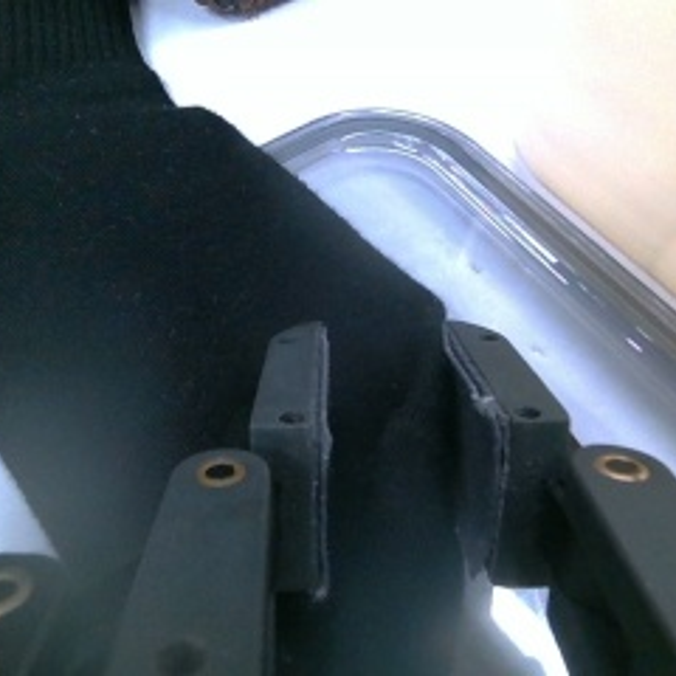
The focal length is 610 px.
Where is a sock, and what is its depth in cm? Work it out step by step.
Position in the image: (94, 246)
Edges: (29, 503), (376, 251)
Size in the image = sqrt((376 - 29)**2 + (503 - 251)**2) = 429 px
Actual size ~ 7.2 cm
Depth = focal length * actual size / size in the image = 610 * 7.2 / 429 = 10.2 cm
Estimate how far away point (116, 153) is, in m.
0.129
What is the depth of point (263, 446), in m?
0.069
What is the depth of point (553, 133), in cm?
13.2
